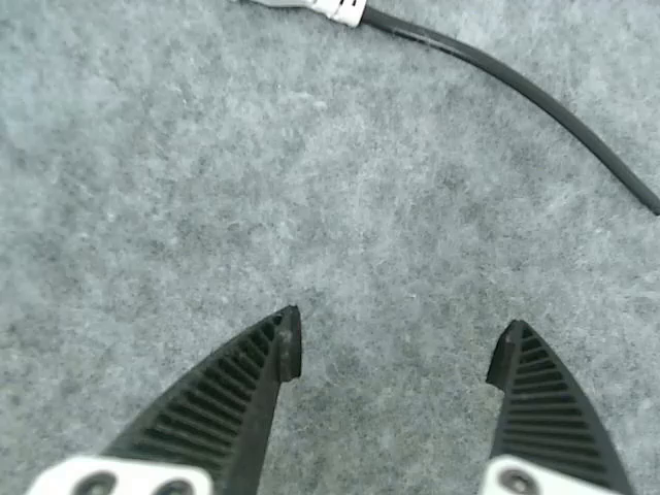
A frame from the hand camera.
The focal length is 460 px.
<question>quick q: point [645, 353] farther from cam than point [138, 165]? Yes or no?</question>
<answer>yes</answer>
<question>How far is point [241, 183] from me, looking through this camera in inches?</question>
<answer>about 5.0in</answer>
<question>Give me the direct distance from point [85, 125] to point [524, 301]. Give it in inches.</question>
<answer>about 5.4in</answer>
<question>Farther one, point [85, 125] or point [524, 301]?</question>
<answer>point [524, 301]</answer>
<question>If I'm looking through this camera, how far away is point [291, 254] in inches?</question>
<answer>about 5.1in</answer>
